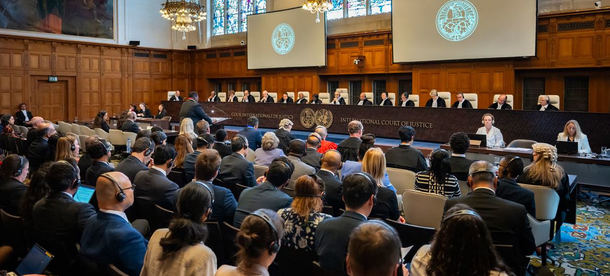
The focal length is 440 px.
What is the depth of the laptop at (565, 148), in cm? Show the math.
Endpoints: (554, 145), (578, 146)
Real size ≈ 31.7 cm
Apparent size = √((578 - 554)² + (146 - 145)²) = 24 px
Depth = focal length · real size / apparent size = 440 · 31.7 / 24 = 581.2 cm
